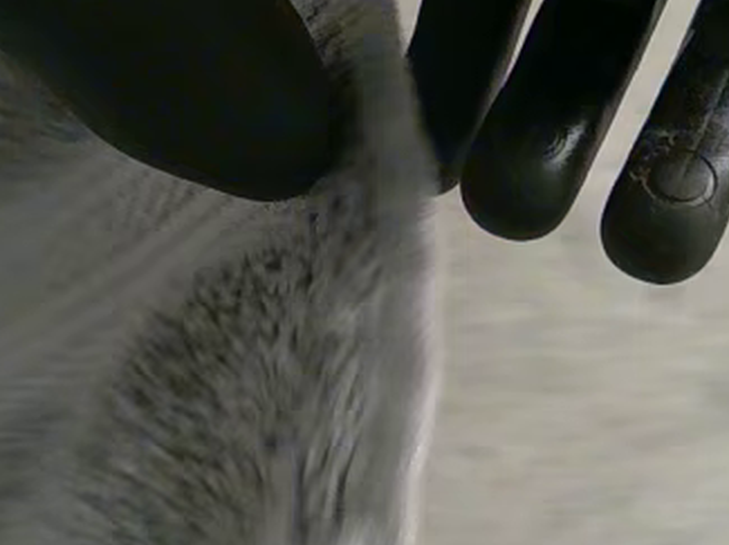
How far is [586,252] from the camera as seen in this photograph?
554 mm

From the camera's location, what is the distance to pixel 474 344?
21.29 inches

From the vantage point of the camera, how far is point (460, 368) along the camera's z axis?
21.21 inches

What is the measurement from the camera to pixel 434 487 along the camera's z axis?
531 millimetres
